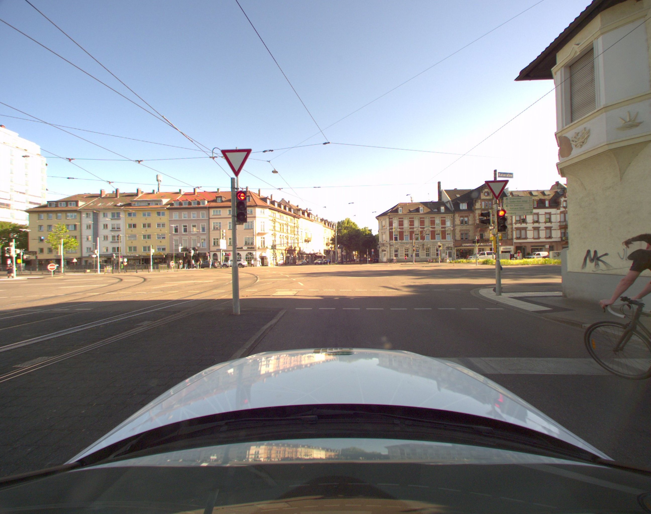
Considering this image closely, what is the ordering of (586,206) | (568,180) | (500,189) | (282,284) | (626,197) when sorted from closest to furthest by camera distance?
(626,197), (586,206), (568,180), (500,189), (282,284)

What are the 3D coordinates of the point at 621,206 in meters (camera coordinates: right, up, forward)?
(7.34, 1.22, 6.13)

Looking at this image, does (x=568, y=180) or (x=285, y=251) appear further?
(x=285, y=251)

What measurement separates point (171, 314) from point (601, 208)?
11.8 m

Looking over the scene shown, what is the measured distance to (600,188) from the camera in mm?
6614

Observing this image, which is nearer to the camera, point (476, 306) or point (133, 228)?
point (476, 306)

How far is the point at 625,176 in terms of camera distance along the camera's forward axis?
604 cm

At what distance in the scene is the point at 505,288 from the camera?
1032 cm

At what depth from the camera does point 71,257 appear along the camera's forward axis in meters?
58.7

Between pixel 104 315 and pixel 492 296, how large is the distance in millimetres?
11967

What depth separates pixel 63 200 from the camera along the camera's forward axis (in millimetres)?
63030

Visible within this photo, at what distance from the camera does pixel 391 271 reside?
22269 millimetres

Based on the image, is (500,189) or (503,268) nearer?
(500,189)

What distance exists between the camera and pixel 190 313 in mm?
6621

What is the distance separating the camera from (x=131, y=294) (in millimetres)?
10576

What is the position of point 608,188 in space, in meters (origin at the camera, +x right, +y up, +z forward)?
(7.35, 1.74, 6.42)

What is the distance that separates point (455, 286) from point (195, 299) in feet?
36.8

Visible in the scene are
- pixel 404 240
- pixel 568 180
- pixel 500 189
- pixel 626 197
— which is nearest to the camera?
pixel 626 197

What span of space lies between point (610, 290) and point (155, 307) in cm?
993

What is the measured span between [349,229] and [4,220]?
338 ft

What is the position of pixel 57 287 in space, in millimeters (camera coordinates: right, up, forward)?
(-16684, -1959, 14936)

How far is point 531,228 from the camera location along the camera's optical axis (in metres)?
56.9

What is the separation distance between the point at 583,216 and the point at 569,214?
1.36ft
